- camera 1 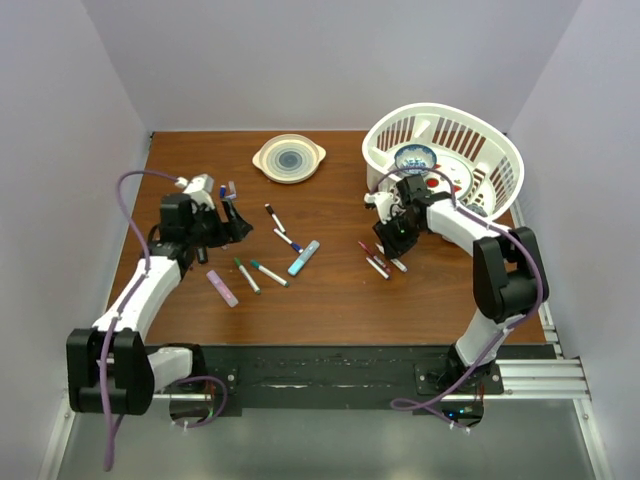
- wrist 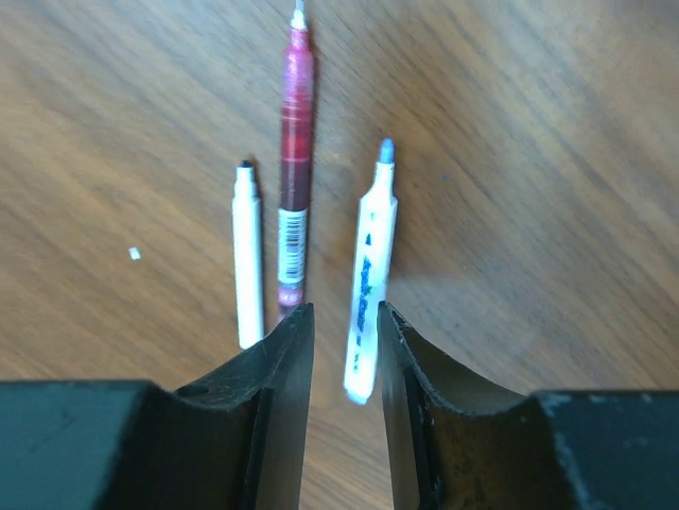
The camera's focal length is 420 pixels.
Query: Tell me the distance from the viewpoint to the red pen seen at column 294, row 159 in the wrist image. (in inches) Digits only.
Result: 5
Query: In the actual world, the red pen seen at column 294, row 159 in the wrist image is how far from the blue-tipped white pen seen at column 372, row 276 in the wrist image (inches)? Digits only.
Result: 2
